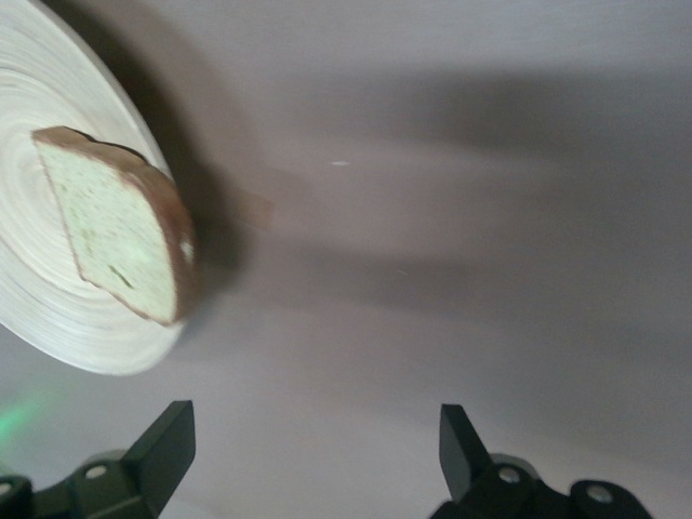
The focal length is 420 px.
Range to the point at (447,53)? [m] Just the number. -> 0.199
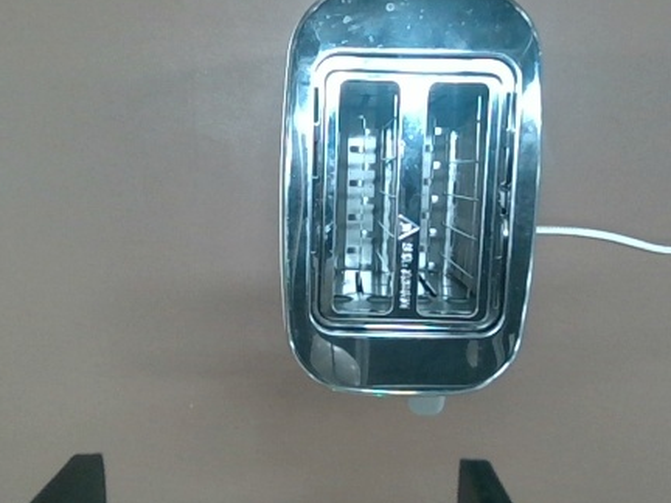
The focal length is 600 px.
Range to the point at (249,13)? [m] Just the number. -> 0.523
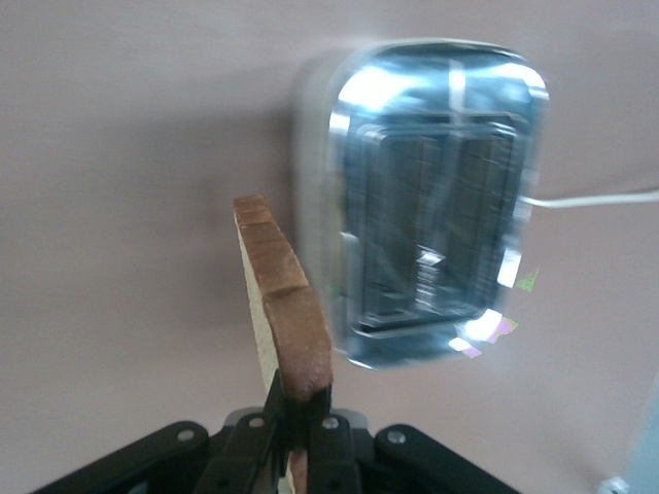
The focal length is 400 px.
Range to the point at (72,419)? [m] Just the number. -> 0.497
